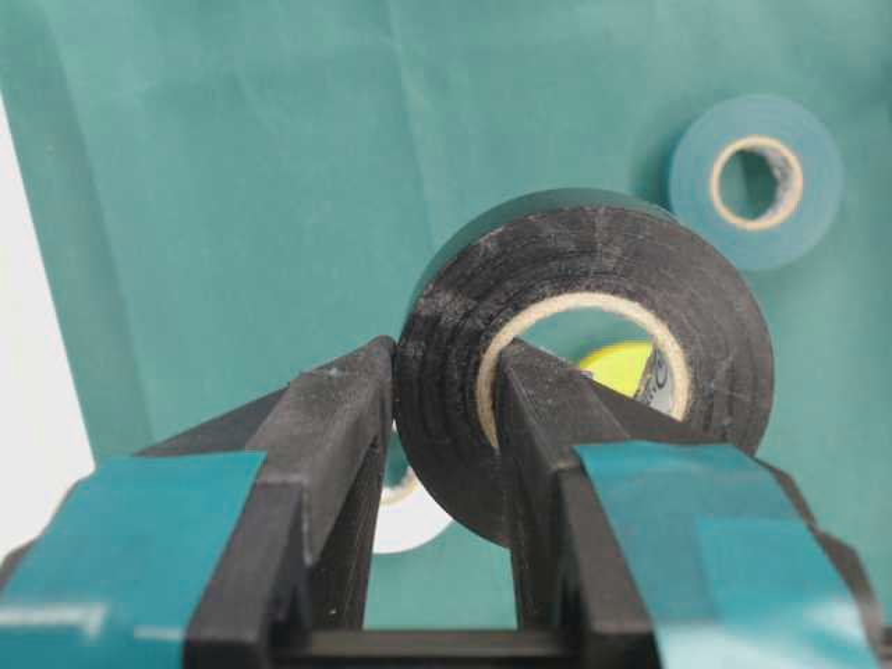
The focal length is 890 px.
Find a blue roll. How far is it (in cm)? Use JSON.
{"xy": [770, 126], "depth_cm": 36.4}
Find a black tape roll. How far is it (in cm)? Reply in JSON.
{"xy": [552, 247], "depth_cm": 14.3}
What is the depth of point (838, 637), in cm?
6.8
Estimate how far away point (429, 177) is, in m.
0.38
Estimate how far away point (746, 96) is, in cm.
36.3
